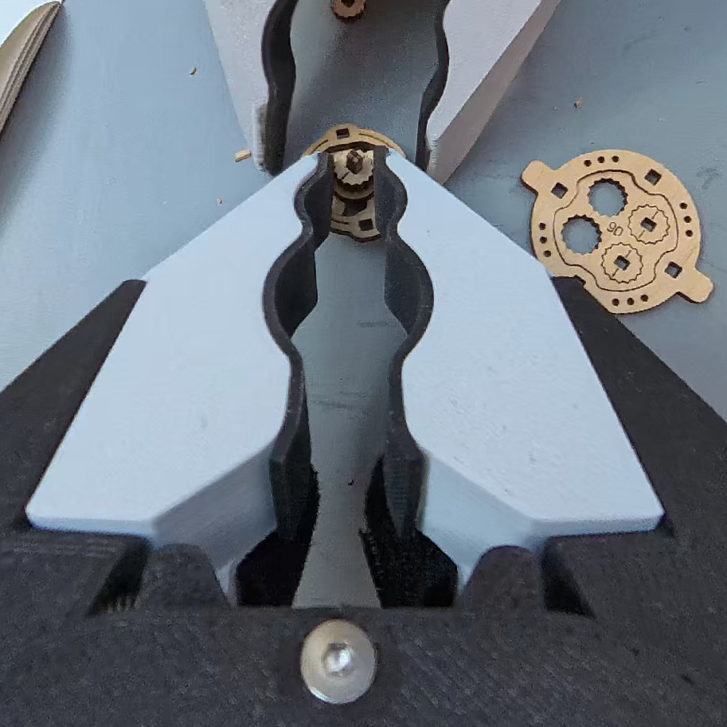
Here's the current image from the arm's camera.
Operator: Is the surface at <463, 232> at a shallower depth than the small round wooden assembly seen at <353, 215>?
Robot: yes
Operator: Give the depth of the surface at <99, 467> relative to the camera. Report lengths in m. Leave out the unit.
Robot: 0.073
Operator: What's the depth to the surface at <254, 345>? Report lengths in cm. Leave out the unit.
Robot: 8.6
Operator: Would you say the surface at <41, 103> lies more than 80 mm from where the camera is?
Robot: yes
